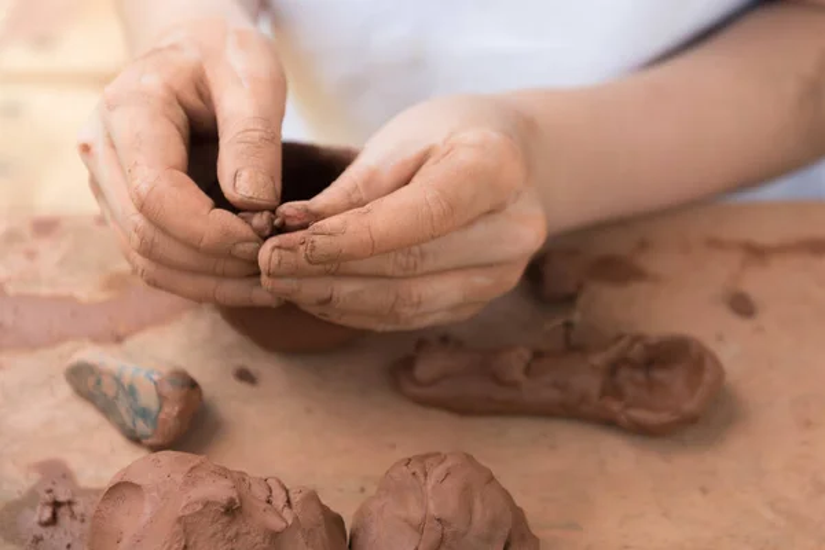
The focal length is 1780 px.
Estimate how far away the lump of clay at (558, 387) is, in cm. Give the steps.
Edge pixels: (392, 379), (724, 379)
Real size ~ 11.8 cm
Apparent size = 724 - 392 = 332 px
Depth = focal length * real size / apparent size = 1780 * 11.8 / 332 = 63.3 cm
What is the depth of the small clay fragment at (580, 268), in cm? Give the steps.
Edge pixels: (533, 293), (636, 263)
Real size ~ 4.2 cm
Apparent size = sqrt((636 - 533)**2 + (293 - 263)**2) = 107 px
Depth = focal length * real size / apparent size = 1780 * 4.2 / 107 = 69.9 cm
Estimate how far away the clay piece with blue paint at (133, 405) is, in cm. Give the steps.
Edge pixels: (83, 351), (180, 438)
Real size ~ 4.4 cm
Apparent size = sqrt((180 - 83)**2 + (438 - 351)**2) = 130 px
Depth = focal length * real size / apparent size = 1780 * 4.4 / 130 = 60.2 cm
